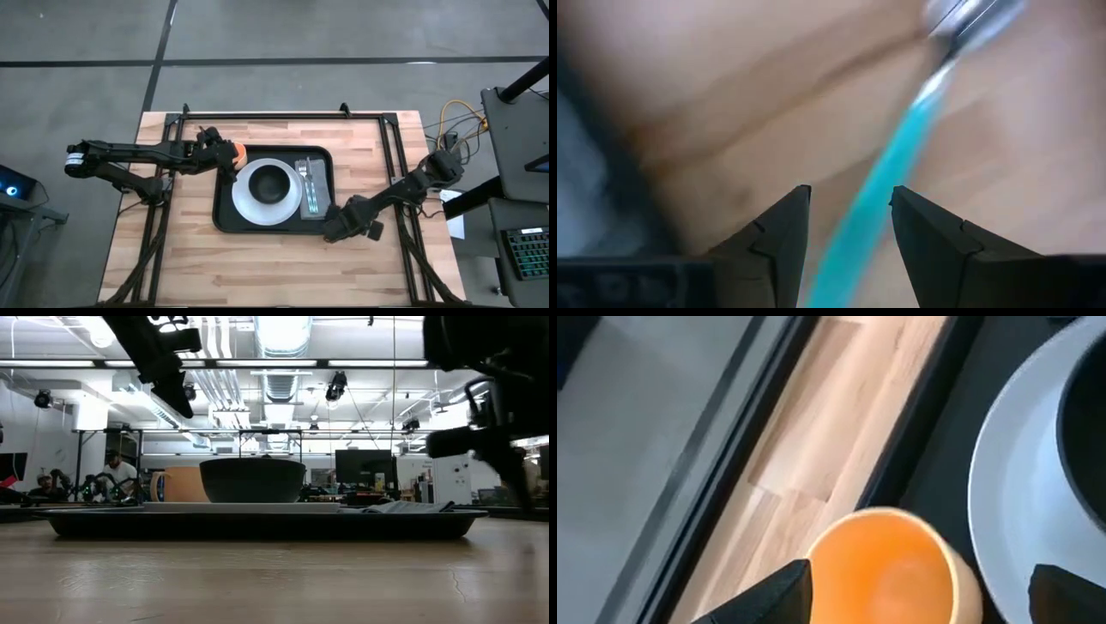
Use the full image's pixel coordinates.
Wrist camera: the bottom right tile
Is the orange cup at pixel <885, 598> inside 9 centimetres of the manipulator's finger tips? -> No
